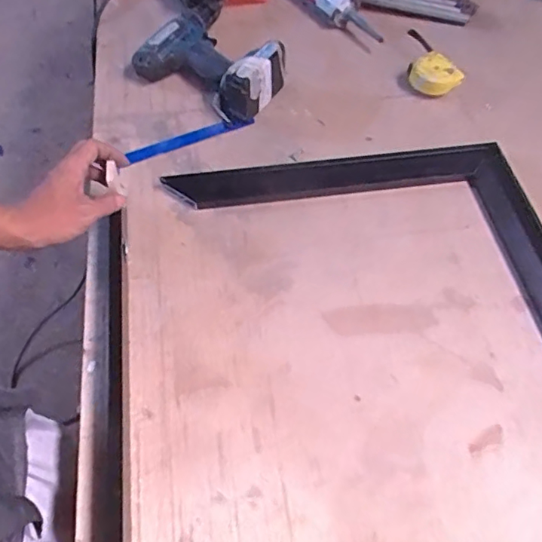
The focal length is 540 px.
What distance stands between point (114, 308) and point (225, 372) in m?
0.147

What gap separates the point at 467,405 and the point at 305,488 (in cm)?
18.8

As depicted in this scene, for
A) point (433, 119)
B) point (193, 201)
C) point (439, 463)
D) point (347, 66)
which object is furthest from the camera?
point (347, 66)

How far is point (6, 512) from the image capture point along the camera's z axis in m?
0.379

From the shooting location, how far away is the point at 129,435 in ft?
1.746

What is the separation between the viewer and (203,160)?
0.717 m

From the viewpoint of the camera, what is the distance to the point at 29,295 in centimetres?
151.8

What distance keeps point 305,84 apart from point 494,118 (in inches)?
11.17

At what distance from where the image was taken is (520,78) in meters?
0.831

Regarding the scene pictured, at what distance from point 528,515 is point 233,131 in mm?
561

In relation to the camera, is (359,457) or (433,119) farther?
(433,119)

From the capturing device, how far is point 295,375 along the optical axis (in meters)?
0.579

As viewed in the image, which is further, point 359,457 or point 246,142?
point 246,142

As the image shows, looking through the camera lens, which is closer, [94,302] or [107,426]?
[107,426]

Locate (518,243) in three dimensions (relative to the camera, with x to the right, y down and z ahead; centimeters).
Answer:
(28.5, -3.2, 64.1)

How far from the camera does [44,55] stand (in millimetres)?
1994

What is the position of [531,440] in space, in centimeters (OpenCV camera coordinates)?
(25.4, 16.5, 54.8)

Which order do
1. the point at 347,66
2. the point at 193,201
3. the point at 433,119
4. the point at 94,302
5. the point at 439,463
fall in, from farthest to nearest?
the point at 347,66 → the point at 433,119 → the point at 193,201 → the point at 94,302 → the point at 439,463

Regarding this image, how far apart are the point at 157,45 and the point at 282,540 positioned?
65.6 cm

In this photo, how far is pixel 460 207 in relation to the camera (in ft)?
2.255

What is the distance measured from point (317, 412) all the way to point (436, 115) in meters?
0.447

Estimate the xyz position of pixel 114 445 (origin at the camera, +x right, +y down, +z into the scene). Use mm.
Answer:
(-156, 173, 529)

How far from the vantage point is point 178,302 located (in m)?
0.610
